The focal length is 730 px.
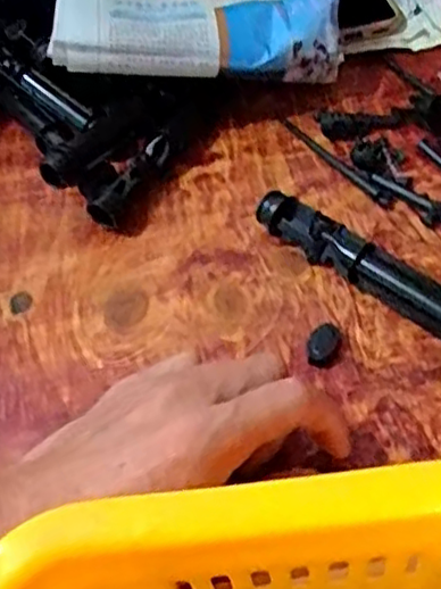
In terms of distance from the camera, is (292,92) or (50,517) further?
(292,92)

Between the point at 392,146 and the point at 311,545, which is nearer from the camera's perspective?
the point at 311,545

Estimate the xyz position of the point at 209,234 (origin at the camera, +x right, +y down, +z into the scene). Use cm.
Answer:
(-0.6, -3.5, 42.0)

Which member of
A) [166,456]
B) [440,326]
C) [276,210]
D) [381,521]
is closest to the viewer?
[381,521]

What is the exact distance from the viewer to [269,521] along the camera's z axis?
9.51 inches

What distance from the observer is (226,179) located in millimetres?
448

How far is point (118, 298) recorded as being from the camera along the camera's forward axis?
0.41m

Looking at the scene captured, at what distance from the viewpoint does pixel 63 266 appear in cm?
42.6

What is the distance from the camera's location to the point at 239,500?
24.6 centimetres

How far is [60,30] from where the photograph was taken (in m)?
0.44

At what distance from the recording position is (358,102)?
45.6cm

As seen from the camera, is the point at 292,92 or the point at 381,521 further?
the point at 292,92

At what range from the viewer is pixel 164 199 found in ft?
1.46

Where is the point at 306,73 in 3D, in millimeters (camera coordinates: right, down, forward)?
(55, -141, 455)

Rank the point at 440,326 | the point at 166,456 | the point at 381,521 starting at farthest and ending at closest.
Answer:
the point at 440,326 → the point at 166,456 → the point at 381,521

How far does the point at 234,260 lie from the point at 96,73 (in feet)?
0.47

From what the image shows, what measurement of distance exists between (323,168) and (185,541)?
0.26 m

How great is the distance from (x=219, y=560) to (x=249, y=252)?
0.19 metres

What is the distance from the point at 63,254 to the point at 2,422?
0.11m

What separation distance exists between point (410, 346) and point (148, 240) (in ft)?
0.53

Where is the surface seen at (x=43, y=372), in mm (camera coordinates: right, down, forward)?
(-90, 39, 385)

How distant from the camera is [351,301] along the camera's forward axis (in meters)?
0.38

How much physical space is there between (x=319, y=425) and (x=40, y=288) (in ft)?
0.63
